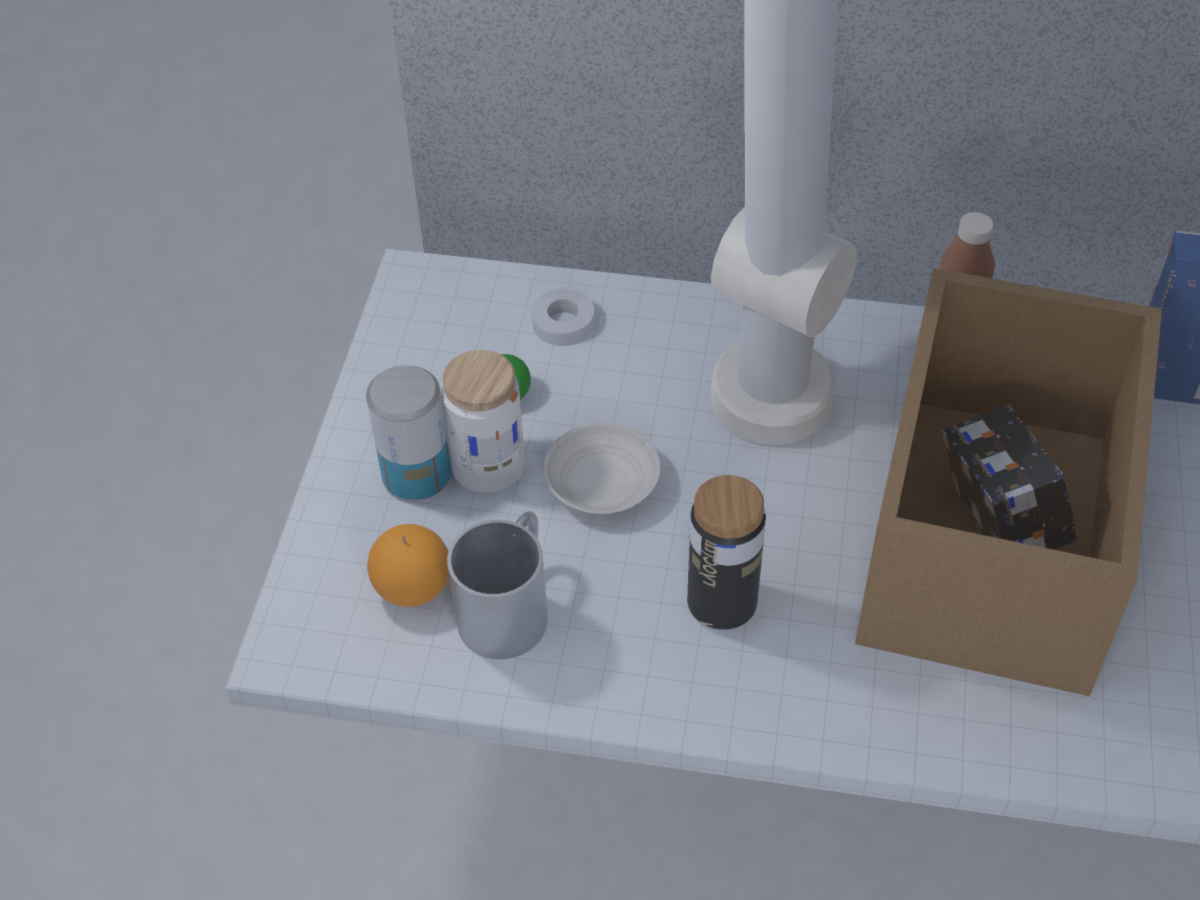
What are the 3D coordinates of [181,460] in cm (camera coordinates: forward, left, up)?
(239.2, 61.3, -1.5)

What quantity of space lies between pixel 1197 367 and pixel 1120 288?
0.284m

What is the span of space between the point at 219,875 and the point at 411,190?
124.2 centimetres

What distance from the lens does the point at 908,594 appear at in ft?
4.395

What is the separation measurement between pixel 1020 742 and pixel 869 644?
14.9 cm

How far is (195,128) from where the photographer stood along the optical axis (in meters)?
2.874

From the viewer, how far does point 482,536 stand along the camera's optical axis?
4.588ft

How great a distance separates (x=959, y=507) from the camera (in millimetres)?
1504

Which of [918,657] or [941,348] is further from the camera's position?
[941,348]

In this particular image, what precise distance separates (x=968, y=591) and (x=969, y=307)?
29.2cm

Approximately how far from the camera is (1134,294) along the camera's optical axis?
1.812 metres

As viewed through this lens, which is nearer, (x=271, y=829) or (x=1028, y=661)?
(x=1028, y=661)

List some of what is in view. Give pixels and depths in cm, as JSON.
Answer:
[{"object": "jar", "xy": [483, 420], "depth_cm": 144.2}]

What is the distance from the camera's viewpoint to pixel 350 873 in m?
1.975

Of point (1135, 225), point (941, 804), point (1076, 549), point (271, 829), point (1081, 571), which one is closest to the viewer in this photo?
point (1081, 571)

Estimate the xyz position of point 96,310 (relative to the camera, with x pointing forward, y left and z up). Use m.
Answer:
(2.592, 0.799, 0.221)

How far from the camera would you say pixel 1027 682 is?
138.7 cm

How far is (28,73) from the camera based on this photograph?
2.982 meters
